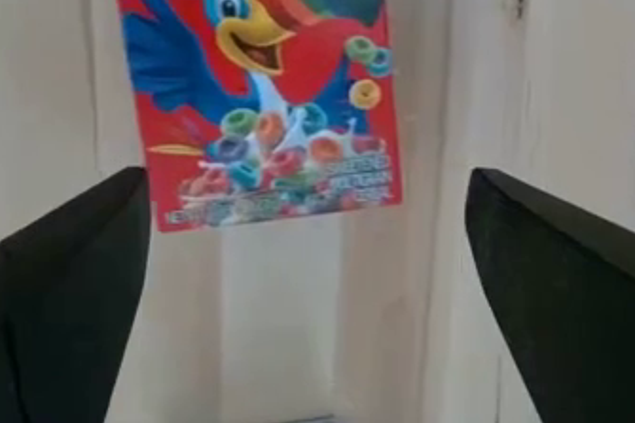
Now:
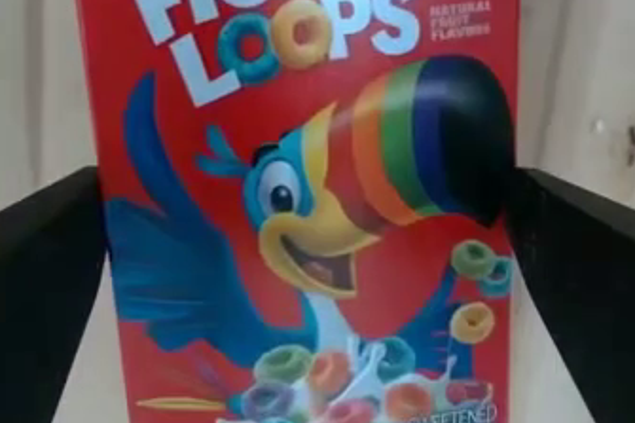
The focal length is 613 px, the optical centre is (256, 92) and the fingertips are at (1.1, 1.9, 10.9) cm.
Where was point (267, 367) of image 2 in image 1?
[229, 124]
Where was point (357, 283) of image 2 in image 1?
[282, 65]
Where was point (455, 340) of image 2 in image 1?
[354, 106]
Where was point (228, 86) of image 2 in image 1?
out of view
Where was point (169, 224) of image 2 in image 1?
[160, 27]
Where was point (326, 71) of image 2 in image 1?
out of view
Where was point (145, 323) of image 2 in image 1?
[150, 94]
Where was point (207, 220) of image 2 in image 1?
[184, 24]
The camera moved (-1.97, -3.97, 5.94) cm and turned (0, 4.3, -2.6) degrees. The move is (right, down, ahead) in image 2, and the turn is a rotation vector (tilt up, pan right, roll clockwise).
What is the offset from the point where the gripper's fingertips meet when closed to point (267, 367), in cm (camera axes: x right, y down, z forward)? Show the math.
Same point in image 1: (229, 124)
Lens distortion: small
Corrected for the turn = (229, 124) rotated by (0, -4.3, 2.6) degrees = (181, 122)
Shift in y = 122 - 367 = -245 px
Pixels from centre = 122 - 92 = 30 px
Depth = (focal length * move down - pixels from centre * move ahead) / shift = (613 * (-3.97) - 30 * 5.94) / (-245) = (-2433.61 - 178.2) / (-245) = -2611.81 / (-245) = 10.7 cm
Right of the camera = (x - centre x) * depth / focal length = (267 - 256) * 10.7 / 613 = 0.2 cm
Down from the camera = (y - centre y) * depth / focal length = (367 - 92) * 10.7 / 613 = 4.8 cm
From the fingertips = (right, down, depth) - fingertips = (0.2, 4.8, 10.7) - (1.1, 1.9, 10.9) = (-0.9, 2.9, -0.2) cm
Between the fingers? no
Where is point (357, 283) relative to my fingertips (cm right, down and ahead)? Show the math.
Same point in image 1: (282, 65)
Lens distortion: small
Corrected for the turn = (282, 65) rotated by (0, -4.3, 2.6) degrees = (237, 65)
Shift in y = 65 - 283 = -218 px
Pixels from centre = 65 - 92 = -27 px
Depth = (focal length * move down - pixels from centre * move ahead) / shift = (613 * (-3.97) - (-27) * 5.94) / (-218) = (-2433.61 - (-160.38)) / (-218) = -2273.23 / (-218) = 10.4 cm
Right of the camera = (x - centre x) * depth / focal length = (357 - 256) * 10.4 / 613 = 1.7 cm
Down from the camera = (y - centre y) * depth / focal length = (283 - 92) * 10.4 / 613 = 3.2 cm
From the fingertips = (right, down, depth) - fingertips = (1.7, 3.2, 10.4) - (1.1, 1.9, 10.9) = (0.6, 1.3, -0.5) cm
Between the fingers? maybe
